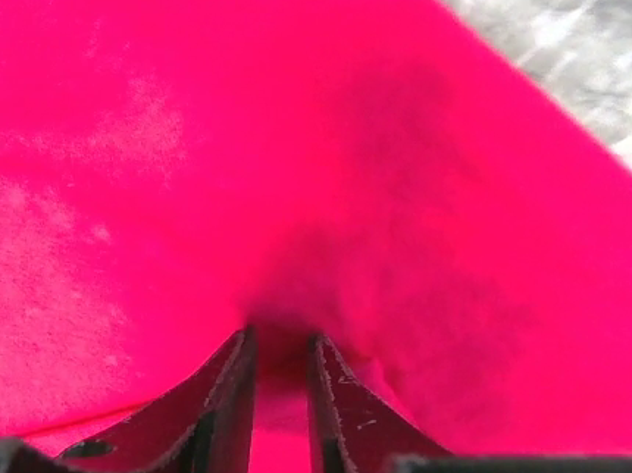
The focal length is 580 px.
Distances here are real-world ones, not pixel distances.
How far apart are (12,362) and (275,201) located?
0.267ft

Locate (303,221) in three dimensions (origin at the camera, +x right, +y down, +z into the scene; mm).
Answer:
(-3, -4, 143)

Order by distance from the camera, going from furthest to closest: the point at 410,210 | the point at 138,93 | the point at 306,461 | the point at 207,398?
the point at 306,461
the point at 410,210
the point at 138,93
the point at 207,398

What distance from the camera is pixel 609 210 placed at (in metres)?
0.151

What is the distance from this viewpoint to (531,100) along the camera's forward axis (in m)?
0.138

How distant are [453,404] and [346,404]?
0.296 feet

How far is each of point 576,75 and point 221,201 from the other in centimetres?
8.9

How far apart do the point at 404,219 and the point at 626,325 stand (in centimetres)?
7.5

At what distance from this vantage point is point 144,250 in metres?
0.140

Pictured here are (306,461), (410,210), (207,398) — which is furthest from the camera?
(306,461)

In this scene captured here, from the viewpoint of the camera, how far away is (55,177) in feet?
0.429

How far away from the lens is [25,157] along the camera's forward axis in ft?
0.423

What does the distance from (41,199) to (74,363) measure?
4.5cm

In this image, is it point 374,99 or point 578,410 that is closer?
point 374,99

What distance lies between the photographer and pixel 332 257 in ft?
0.487

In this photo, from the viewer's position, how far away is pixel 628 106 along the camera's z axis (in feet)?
0.469

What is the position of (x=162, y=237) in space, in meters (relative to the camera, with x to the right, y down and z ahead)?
(-0.037, 0.000, 0.139)

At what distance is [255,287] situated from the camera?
0.149 metres

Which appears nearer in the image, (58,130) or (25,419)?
(58,130)

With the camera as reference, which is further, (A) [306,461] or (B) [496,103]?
(A) [306,461]

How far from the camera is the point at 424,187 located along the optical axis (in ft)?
0.473

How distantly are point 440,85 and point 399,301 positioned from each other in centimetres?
5.7

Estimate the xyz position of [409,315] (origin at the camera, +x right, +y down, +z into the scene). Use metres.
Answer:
(0.026, 0.022, 0.158)
